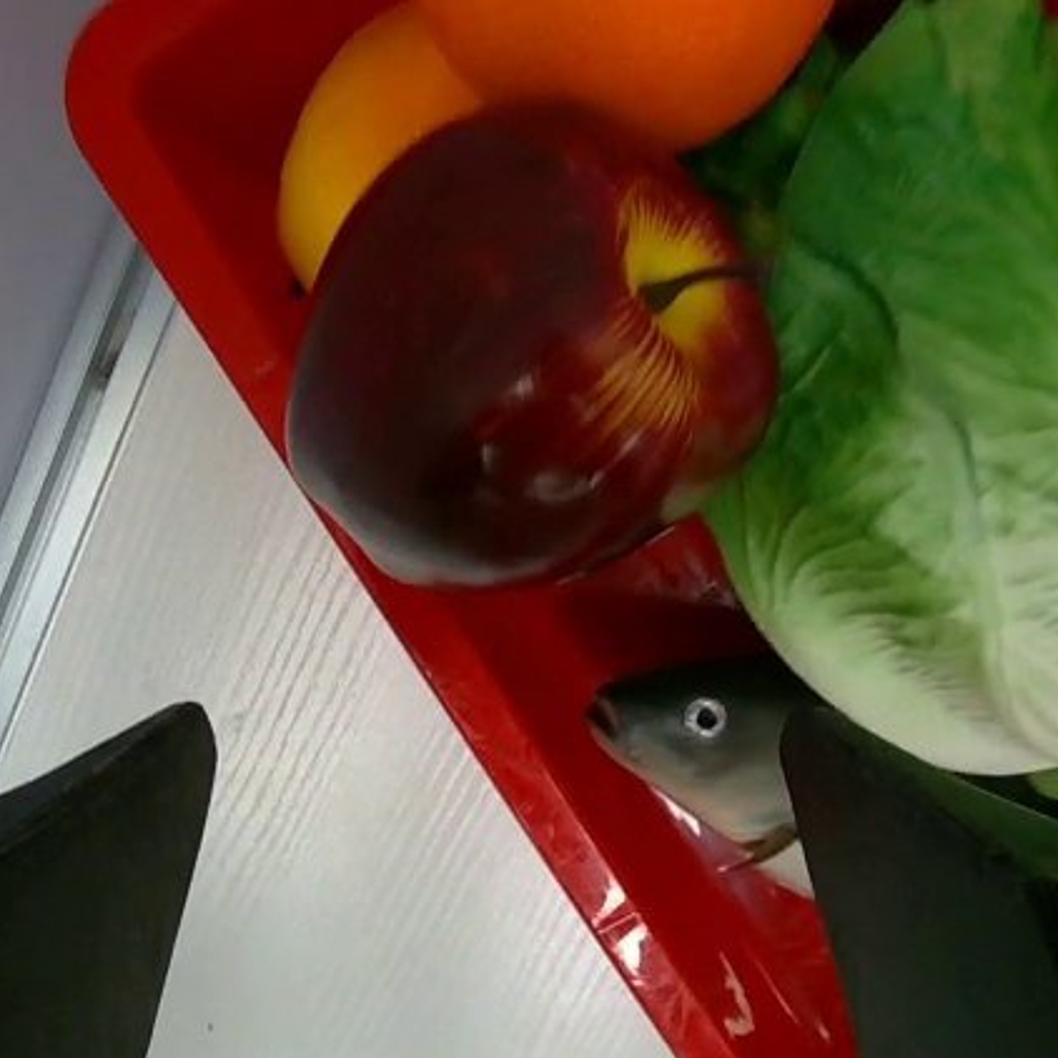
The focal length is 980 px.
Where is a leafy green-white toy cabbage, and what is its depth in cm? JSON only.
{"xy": [968, 505], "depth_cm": 18.4}
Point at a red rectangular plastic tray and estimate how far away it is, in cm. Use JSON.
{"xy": [530, 693], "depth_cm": 22.4}
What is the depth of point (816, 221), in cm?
17.4
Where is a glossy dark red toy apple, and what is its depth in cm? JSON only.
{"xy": [515, 352], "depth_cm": 14.4}
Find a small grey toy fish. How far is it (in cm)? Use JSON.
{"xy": [703, 740], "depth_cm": 23.7}
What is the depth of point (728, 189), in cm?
18.7
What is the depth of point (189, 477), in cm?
28.3
